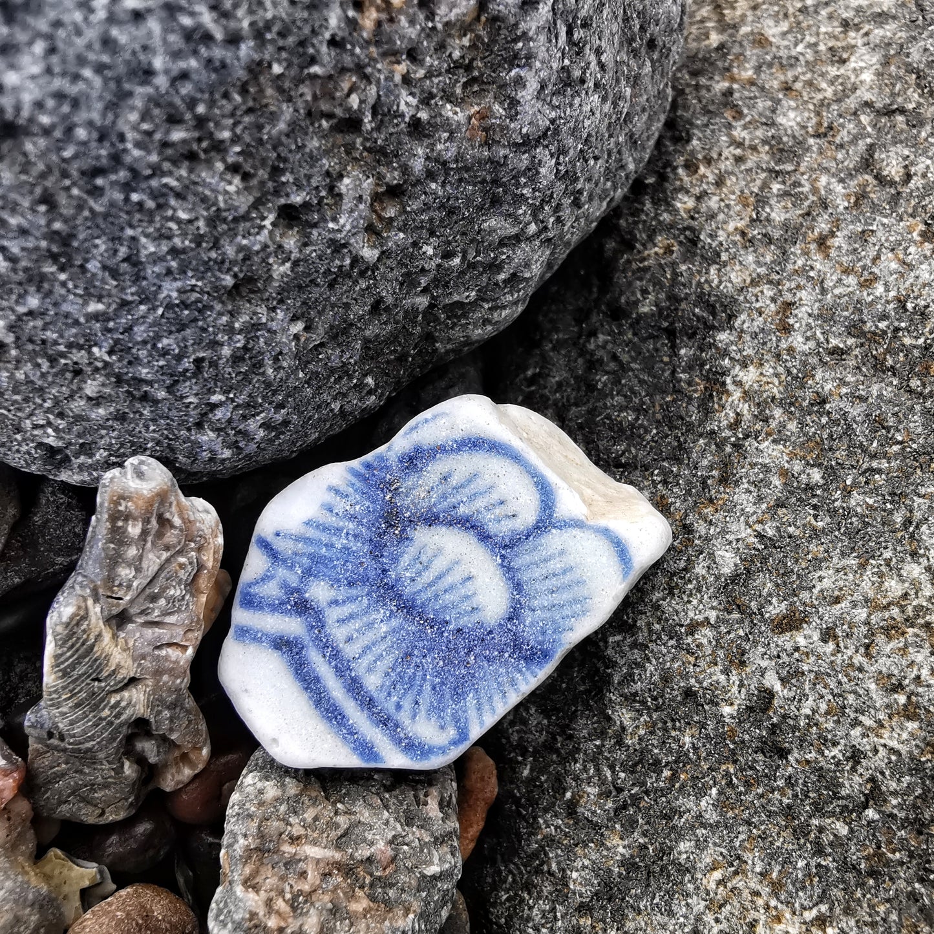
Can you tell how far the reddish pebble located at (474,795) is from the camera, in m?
0.09 m.

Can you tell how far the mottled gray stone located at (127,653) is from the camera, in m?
0.08 m.

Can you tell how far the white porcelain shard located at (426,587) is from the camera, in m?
0.09 m.

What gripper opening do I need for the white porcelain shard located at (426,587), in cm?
2 cm.

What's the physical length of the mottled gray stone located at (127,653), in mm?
26 mm.

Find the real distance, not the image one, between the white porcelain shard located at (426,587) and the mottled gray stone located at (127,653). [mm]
22 mm.

